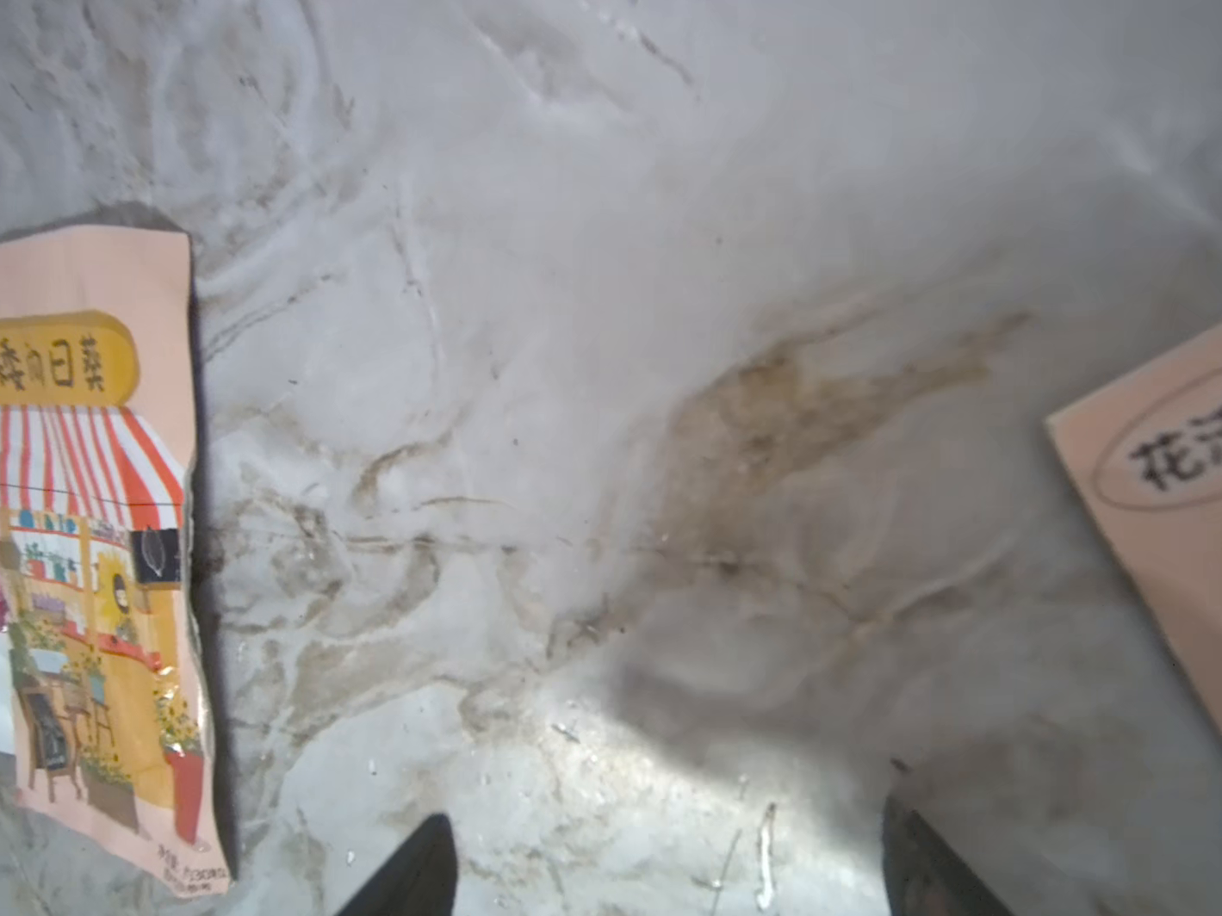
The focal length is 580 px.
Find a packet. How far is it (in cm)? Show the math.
Position in the image: (71, 317)
Edge pixels: (65, 229), (105, 847)
Span in pixels = sqrt((105 - 65)**2 + (847 - 229)**2) = 619 px
Physical span ~ 17.5 cm
Depth = focal length * physical span / span in pixels = 580 * 17.5 / 619 = 16.4 cm
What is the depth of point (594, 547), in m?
0.110
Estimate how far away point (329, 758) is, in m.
0.146
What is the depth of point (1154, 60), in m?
0.074
